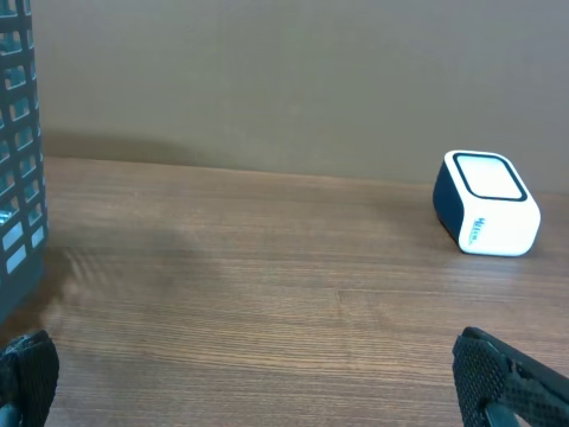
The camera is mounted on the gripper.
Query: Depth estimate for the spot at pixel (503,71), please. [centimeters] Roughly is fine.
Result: 57 centimeters
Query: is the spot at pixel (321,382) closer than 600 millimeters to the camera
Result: yes
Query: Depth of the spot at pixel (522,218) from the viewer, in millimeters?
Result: 452 millimeters
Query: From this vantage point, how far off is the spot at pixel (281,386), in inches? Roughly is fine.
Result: 11 inches
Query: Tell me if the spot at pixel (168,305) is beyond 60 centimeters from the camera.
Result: no
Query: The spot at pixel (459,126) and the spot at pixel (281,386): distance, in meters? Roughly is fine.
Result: 0.49 meters
